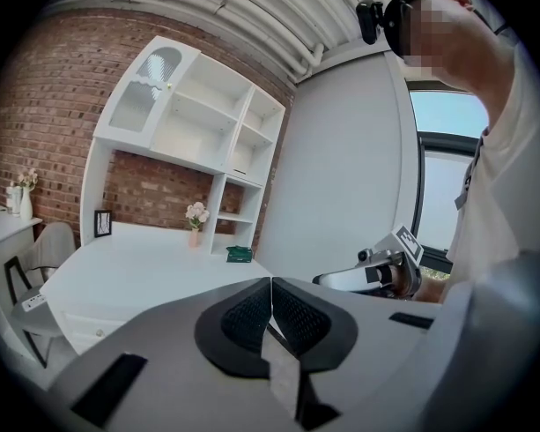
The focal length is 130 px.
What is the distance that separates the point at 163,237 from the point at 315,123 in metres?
1.55

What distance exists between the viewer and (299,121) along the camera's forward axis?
1.20 meters

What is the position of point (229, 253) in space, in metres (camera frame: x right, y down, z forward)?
(-0.238, 0.221, 0.752)

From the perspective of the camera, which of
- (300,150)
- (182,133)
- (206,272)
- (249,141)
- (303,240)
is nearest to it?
(206,272)

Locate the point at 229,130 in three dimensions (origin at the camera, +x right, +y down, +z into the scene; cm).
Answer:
(-26.4, -54.9, 75.1)

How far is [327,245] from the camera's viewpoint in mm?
906

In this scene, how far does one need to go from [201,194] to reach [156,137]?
1.634 feet

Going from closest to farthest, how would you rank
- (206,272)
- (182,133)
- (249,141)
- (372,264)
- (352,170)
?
(372,264) < (206,272) < (182,133) < (352,170) < (249,141)

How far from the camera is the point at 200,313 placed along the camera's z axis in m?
0.06

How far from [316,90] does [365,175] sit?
44.98 inches

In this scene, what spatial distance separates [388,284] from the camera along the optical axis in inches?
5.44

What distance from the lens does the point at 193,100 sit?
49.7 cm

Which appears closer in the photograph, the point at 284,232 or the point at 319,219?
the point at 319,219

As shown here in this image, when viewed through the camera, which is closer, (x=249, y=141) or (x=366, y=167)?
(x=366, y=167)

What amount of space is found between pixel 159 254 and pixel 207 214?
35.3 cm

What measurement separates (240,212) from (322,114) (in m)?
1.17

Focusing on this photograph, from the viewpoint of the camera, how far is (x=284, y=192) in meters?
1.23

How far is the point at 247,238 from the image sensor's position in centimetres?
95.0

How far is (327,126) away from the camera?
3.181ft

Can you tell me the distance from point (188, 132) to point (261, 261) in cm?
128.6

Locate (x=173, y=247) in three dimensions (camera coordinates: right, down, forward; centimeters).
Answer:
(-60.1, 19.8, 71.6)

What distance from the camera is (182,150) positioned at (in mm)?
719

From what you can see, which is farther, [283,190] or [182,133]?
[283,190]
